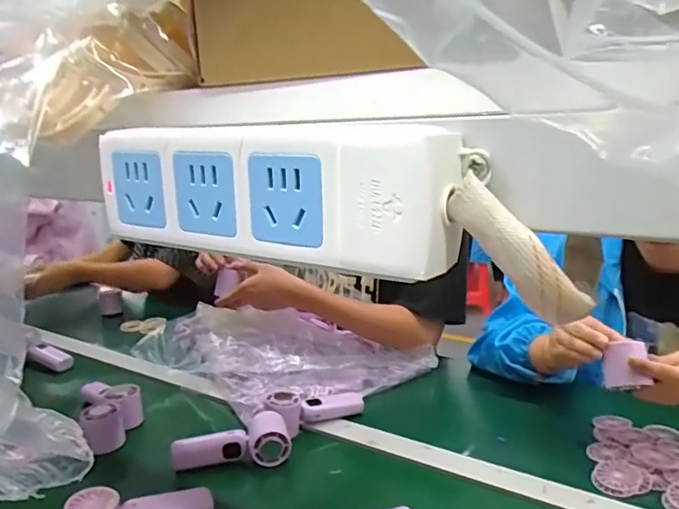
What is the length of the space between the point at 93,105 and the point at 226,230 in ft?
0.342

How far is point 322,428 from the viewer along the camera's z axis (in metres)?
0.816

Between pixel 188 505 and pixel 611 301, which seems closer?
pixel 188 505

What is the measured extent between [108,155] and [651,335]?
0.895 meters

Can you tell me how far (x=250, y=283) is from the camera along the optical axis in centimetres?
102.0

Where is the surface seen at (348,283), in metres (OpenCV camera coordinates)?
(0.019, 0.060, 1.137)

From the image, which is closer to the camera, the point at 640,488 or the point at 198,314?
the point at 640,488

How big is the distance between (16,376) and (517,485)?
600 mm

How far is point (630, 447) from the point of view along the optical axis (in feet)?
2.411

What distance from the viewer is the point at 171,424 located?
102.7cm

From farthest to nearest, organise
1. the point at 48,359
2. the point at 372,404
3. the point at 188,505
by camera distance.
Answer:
the point at 48,359 > the point at 372,404 > the point at 188,505

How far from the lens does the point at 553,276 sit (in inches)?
7.25

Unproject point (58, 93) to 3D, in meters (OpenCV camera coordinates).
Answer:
(-0.139, -0.080, 0.272)

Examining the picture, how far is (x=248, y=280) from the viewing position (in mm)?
1019

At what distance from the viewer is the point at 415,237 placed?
18.0 cm

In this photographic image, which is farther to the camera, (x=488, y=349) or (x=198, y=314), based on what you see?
(x=198, y=314)

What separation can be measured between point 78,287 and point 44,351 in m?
0.472

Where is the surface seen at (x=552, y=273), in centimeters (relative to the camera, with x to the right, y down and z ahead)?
(7.1, 0.6, 18.3)

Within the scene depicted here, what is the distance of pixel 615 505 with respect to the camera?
2.064 ft

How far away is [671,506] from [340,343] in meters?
0.565

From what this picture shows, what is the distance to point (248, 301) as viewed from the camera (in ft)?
3.394

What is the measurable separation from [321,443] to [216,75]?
26.73 inches

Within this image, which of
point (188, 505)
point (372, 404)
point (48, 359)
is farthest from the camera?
point (48, 359)
